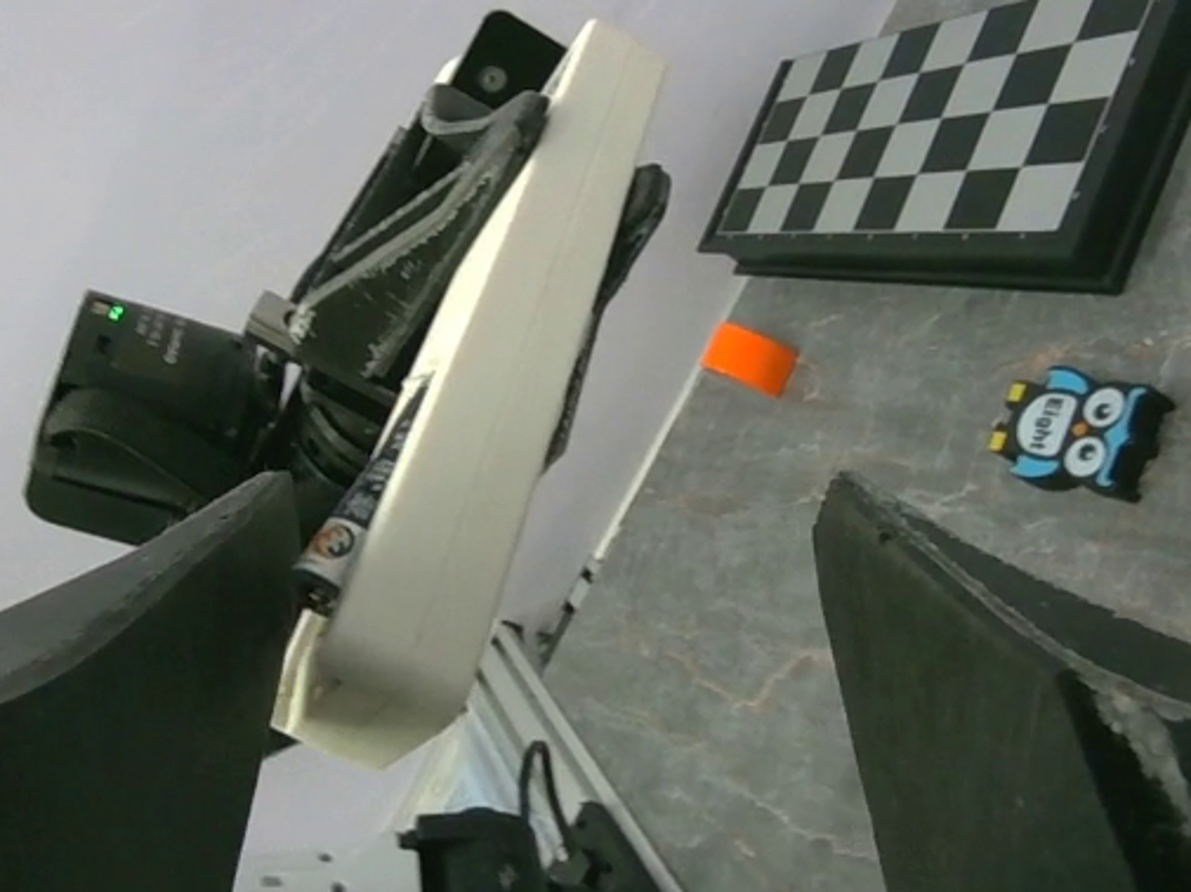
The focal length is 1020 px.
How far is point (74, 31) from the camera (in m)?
0.612
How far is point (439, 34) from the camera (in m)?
0.691
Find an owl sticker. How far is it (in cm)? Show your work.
Location: (1076, 433)
Edge pixels: (1006, 416), (1156, 451)
Span in pixels = √((1156 − 1006)² + (451 − 416)²) = 154 px
Physical span ≈ 6.4 cm
Depth = focal length × physical span / span in pixels = 1020 × 6.4 / 154 = 42.4 cm
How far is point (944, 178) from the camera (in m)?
0.548
